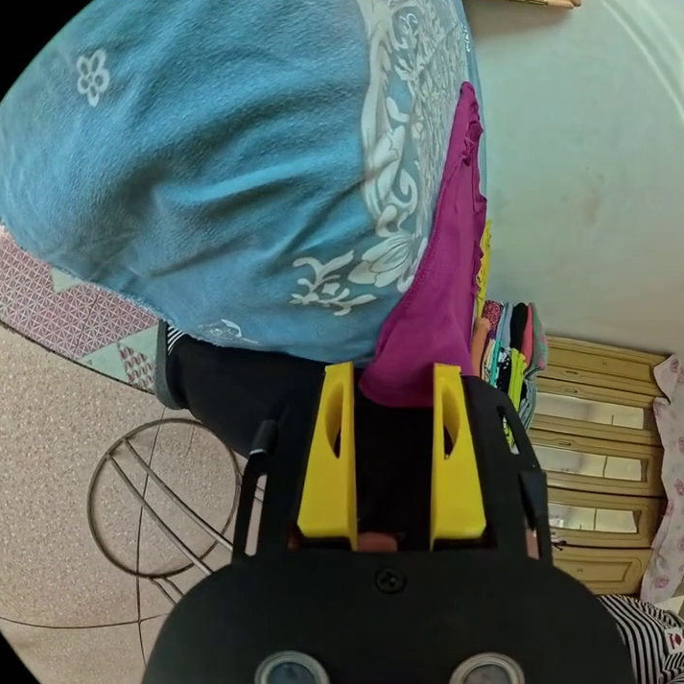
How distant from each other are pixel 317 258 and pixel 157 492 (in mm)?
828

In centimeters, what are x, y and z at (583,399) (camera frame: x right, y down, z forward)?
(196.6, 42.4, 158.7)

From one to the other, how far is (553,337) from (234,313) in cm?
254.8

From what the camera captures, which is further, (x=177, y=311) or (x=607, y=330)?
(x=607, y=330)

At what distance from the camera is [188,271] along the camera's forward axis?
0.190m

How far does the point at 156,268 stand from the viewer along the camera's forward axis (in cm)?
18.8

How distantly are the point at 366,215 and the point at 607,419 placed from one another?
2.594 meters

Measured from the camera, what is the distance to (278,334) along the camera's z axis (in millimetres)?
256

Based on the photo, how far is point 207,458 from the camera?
757 millimetres

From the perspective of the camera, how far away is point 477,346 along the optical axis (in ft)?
3.567

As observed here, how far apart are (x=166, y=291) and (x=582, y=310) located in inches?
93.37

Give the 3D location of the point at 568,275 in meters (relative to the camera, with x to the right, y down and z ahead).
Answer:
(1.454, -0.491, 1.344)

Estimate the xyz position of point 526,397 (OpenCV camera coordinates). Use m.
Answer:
(1.092, 0.313, 1.332)

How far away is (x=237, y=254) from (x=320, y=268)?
52mm

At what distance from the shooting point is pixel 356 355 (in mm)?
267

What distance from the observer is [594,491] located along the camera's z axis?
1254mm

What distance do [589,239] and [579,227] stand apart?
110mm

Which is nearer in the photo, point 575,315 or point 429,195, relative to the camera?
point 429,195

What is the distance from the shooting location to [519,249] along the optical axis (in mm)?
1366

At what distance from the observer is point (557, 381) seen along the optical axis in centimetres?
173.1

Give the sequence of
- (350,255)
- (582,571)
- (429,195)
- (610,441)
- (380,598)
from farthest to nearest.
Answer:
(610,441) > (582,571) > (429,195) > (350,255) > (380,598)

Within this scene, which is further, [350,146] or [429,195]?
[429,195]

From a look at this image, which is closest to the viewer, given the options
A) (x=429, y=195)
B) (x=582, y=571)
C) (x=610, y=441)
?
(x=429, y=195)
